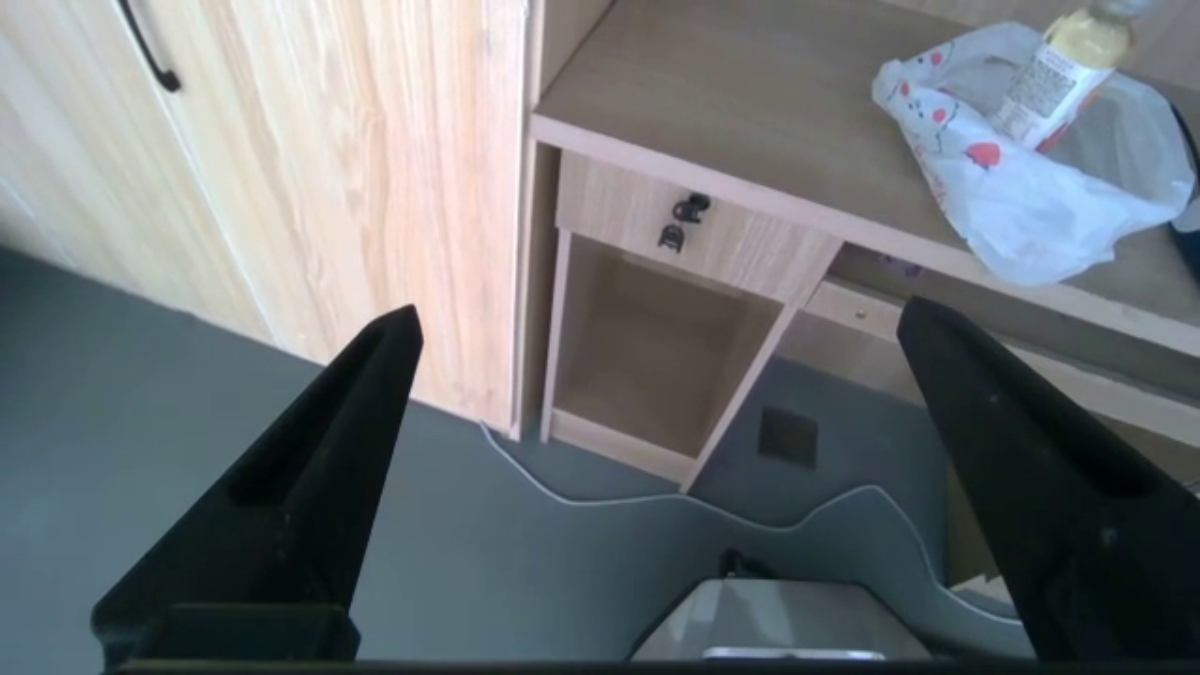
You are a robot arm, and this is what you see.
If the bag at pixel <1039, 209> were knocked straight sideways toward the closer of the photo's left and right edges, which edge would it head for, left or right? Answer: right
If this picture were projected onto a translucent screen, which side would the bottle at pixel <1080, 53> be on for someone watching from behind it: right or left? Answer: left
